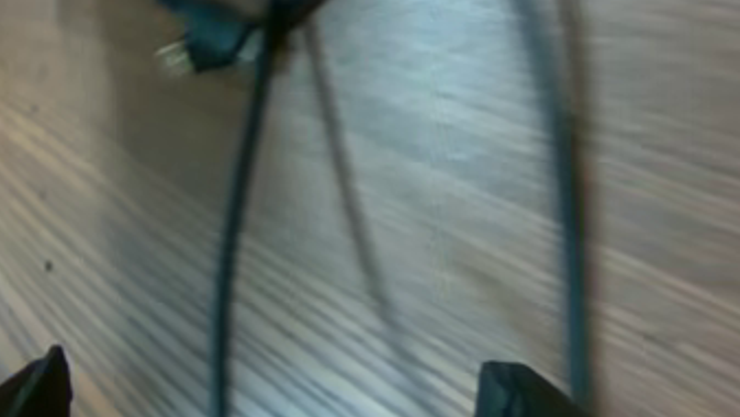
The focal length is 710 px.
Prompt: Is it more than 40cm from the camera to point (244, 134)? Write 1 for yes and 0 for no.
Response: 0

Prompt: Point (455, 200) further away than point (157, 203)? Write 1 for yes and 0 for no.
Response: 0

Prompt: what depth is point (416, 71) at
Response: I'd estimate 21.4cm.

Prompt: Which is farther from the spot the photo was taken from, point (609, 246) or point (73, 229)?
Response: Point (73, 229) is the farther one.

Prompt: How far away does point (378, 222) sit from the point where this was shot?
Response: It's roughly 21.9cm from the lens.

